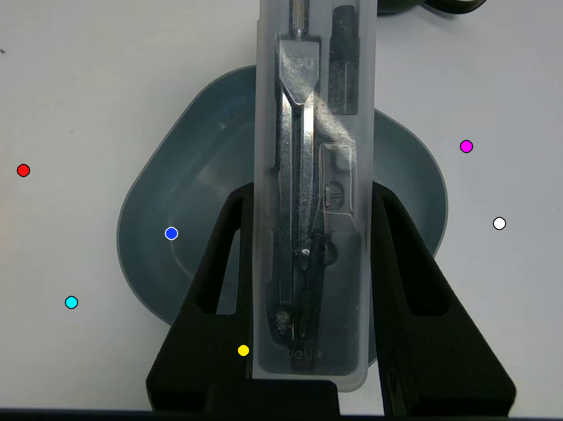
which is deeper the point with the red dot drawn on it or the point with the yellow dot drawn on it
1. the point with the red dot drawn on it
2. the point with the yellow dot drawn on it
1.

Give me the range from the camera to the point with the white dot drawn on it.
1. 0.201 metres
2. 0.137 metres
1.

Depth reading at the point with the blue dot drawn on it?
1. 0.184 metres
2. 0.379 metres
1.

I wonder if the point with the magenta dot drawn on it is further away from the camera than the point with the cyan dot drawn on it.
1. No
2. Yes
2.

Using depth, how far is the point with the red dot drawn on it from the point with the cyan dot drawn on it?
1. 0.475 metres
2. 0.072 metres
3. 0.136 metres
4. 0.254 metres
2.

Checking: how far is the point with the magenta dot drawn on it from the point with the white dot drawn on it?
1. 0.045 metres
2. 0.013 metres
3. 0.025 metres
1.

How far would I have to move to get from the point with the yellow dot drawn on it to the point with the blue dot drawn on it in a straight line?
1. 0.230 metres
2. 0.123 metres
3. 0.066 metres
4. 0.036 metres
2.

